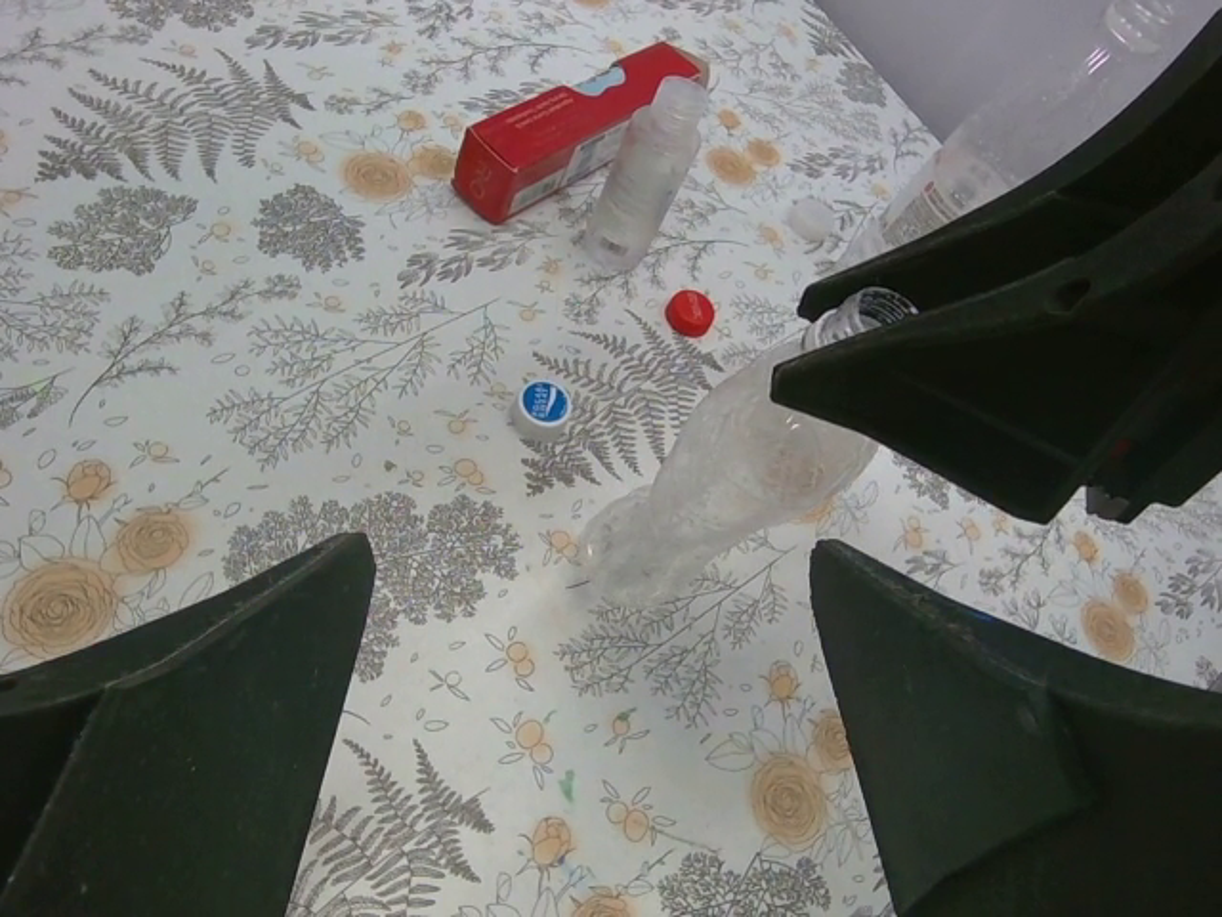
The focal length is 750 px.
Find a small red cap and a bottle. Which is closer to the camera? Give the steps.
Small red cap: at (690, 310), depth ≈ 46.1 cm
Bottle: at (659, 148), depth ≈ 39.6 cm
Depths: 39.6 < 46.1
Closer: bottle
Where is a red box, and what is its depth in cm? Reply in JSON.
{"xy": [527, 151], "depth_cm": 42.9}
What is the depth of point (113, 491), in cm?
32.2
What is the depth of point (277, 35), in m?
0.478
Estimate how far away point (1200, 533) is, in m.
0.531
